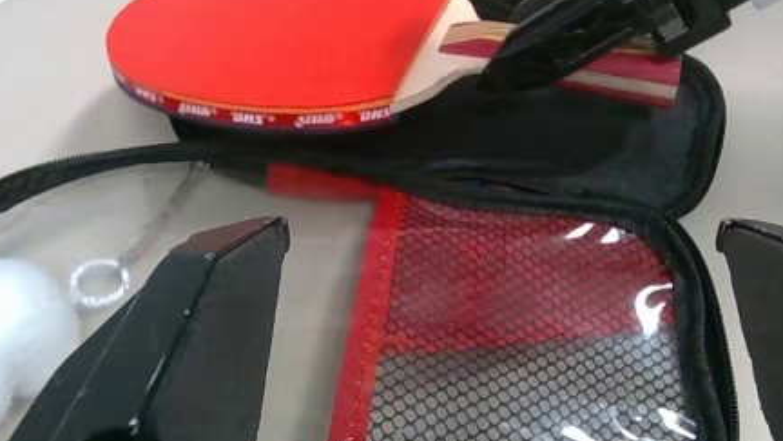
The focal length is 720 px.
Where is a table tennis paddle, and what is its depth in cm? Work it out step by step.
Pixel: (287, 39)
Endpoints: (107, 43), (497, 43)
Size in the image = 497 − 107 = 390 px
Real size ≈ 17.3 cm
Depth = focal length × real size / size in the image = 720 × 17.3 / 390 = 31.9 cm
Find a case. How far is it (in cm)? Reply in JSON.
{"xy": [666, 131], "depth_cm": 31.4}
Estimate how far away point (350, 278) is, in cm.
27.5
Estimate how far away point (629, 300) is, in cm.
25.2
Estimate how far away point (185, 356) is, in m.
0.07
